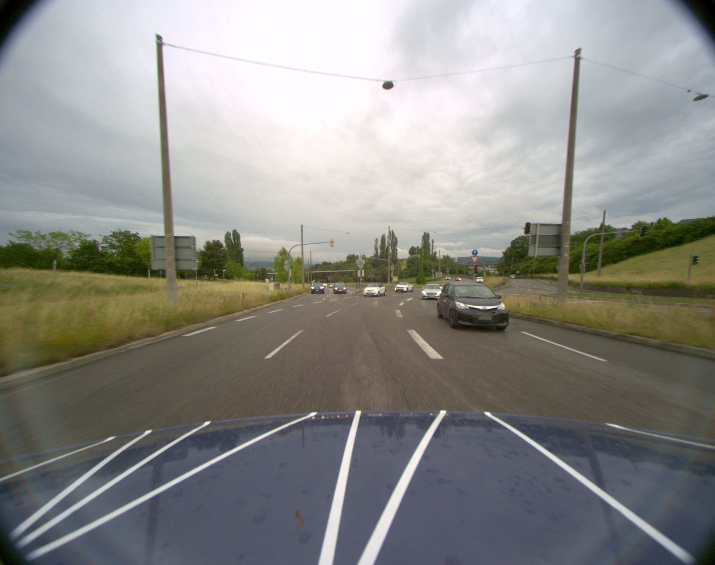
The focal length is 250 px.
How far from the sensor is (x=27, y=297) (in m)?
12.8

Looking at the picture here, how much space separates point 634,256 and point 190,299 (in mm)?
70078

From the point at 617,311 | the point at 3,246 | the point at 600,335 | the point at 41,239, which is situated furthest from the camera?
the point at 3,246

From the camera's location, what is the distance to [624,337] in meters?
7.13

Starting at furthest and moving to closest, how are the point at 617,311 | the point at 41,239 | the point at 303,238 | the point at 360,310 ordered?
the point at 303,238, the point at 41,239, the point at 360,310, the point at 617,311

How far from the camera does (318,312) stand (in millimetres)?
13824

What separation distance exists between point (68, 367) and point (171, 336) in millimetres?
2767

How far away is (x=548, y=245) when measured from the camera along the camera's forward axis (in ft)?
38.9

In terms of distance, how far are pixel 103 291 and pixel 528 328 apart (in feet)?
85.0

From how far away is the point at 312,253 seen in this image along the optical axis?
72912 mm

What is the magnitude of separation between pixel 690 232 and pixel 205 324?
2666 inches

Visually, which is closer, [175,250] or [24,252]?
[175,250]

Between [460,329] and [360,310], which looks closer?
[460,329]

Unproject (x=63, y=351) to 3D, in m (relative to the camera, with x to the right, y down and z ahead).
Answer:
(-6.06, 1.36, 5.14)

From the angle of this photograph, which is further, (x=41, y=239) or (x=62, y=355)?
(x=41, y=239)

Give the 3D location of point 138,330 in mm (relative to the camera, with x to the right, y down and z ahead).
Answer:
(-6690, 1362, 7620)

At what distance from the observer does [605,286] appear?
3267 cm

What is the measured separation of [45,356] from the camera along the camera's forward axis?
5.07 m

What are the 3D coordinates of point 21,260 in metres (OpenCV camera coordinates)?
(-62.10, -4.62, 46.16)

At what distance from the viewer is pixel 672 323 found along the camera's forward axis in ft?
26.2

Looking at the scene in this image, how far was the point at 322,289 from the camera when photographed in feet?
121

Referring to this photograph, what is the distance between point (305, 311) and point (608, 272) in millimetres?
52702

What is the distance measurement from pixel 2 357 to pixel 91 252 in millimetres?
68419
